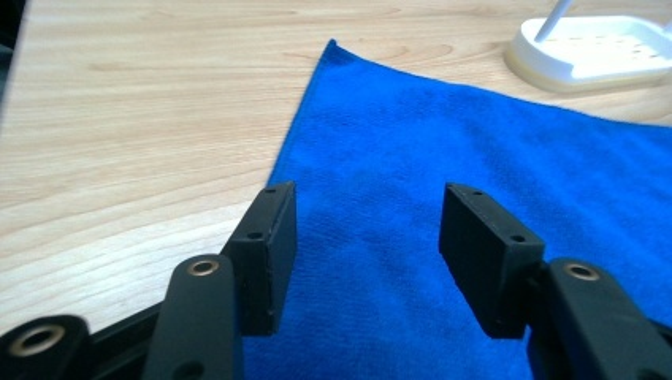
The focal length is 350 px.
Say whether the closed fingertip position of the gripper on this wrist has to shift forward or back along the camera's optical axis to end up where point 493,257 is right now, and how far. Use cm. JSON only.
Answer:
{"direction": "back", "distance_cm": 3.7}

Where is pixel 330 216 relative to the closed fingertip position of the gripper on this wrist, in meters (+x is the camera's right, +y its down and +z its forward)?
(-0.012, 0.005, 0.051)

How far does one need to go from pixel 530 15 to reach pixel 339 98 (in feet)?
0.888

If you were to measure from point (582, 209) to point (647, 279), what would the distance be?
0.042 m

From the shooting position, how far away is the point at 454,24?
0.310 metres

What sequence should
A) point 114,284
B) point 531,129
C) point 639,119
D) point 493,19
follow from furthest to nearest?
point 493,19
point 639,119
point 531,129
point 114,284

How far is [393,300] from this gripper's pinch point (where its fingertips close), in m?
0.051

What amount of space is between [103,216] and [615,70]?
14.12 inches

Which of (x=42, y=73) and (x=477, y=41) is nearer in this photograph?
(x=42, y=73)

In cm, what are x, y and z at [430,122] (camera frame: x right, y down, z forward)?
(5.9, -4.3, 21.7)

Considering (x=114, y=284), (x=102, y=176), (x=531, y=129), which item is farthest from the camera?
(x=531, y=129)

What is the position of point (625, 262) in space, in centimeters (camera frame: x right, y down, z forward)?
(14.5, 3.6, 17.1)

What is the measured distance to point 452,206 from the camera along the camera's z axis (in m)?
0.097

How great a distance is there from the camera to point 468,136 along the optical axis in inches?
8.42

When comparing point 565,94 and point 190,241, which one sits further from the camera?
point 565,94

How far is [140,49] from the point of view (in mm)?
216

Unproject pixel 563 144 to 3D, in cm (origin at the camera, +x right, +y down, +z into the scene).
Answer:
(14.8, -3.0, 22.3)

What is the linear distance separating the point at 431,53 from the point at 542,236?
0.168 metres

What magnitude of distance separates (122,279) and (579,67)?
0.324 metres

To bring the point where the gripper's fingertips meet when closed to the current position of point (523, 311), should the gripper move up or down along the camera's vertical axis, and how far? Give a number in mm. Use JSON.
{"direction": "down", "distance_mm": 19}

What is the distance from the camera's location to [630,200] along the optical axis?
200 mm

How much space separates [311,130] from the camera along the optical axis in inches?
7.71

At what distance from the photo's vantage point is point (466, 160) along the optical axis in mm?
201

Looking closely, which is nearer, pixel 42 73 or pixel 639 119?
pixel 42 73

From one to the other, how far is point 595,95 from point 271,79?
10.11 inches

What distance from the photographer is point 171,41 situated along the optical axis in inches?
8.90

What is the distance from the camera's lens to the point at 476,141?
21.2 centimetres
